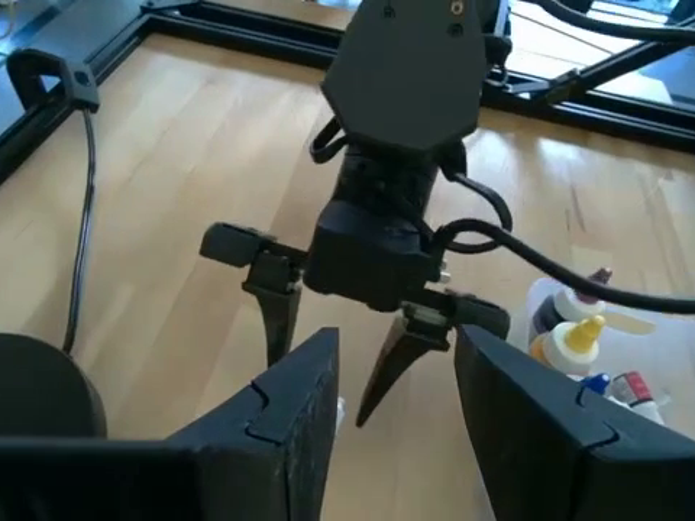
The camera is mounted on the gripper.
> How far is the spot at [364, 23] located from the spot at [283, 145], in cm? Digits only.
31.4
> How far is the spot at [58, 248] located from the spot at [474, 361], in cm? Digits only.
38.9
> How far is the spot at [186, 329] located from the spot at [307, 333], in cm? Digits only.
9.1
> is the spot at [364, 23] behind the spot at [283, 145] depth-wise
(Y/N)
N
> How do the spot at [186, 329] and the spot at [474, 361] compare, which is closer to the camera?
spot at [474, 361]
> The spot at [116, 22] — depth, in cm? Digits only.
57.5
